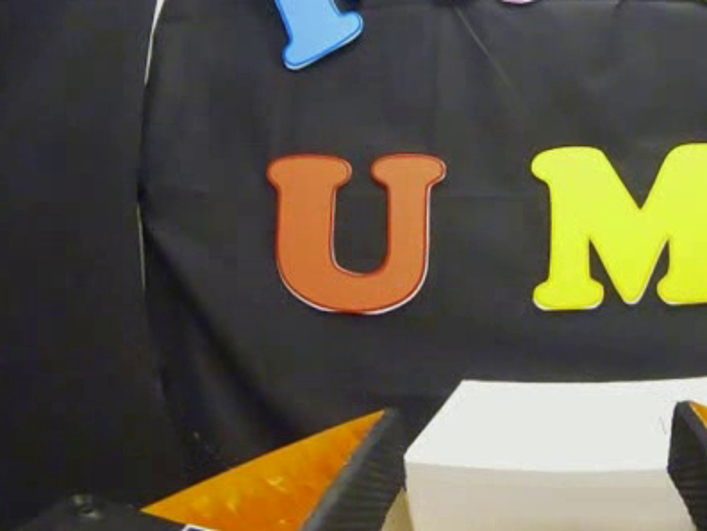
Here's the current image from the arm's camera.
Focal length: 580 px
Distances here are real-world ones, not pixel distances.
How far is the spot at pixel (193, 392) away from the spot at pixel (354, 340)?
about 36 cm
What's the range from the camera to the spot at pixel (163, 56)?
about 103 cm
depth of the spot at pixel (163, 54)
about 103 cm
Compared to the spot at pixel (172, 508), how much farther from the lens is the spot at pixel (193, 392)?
about 93 cm
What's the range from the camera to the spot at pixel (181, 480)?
about 104 cm
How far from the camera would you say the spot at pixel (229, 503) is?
about 11 cm
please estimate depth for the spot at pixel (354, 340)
about 94 cm
